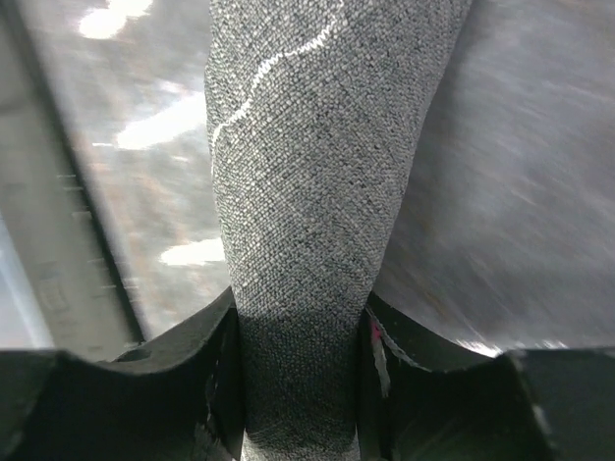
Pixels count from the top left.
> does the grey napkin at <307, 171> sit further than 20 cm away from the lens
Nope.
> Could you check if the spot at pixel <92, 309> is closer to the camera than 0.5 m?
Yep.
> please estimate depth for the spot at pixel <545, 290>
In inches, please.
Roughly 4.6 in.
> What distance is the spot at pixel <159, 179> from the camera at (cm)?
It's roughly 19.0 cm from the lens.
